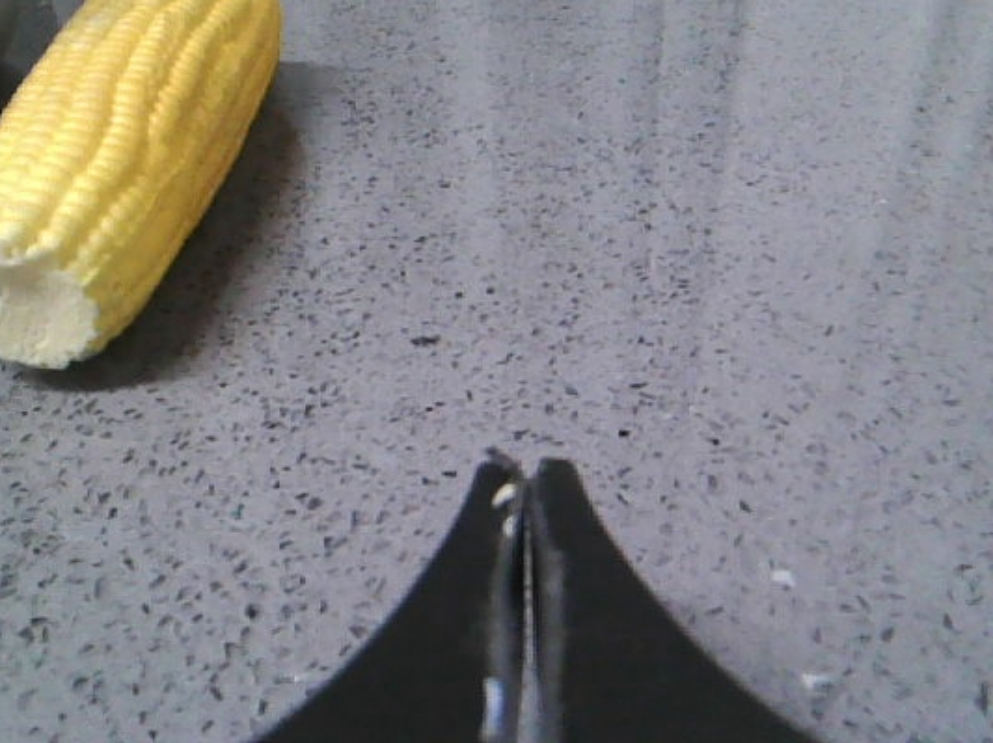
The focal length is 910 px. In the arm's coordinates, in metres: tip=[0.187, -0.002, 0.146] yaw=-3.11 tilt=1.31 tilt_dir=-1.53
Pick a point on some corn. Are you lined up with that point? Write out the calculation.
Corn: at (114, 146)
Going straight down, the gripper lands at: (539, 689)
Gap right in the picture ~ -0.084 m
Gap up in the picture ~ 0.097 m
Picture right, in the arm's axes = (cos(yaw), sin(yaw)) = (cos(-3.11), sin(-3.11)) = (-1.000, -0.032)
Picture up, in the arm's axes = (-sin(yaw), cos(yaw)) = (0.032, -1.000)
Move = gap right * picture right + gap up * picture up = -0.084 * (-1.000, -0.032) + 0.097 * (0.032, -1.000) = (0.087, -0.094) m
Target = tip + move = (0.187, -0.002) + (0.087, -0.094) = (0.274, -0.096) m
Length of the move = sqrt(0.087**2 + (-0.094)**2) = 0.128 m
Lined up (within 0.02 m)? 0.128 >= 0.02, so no
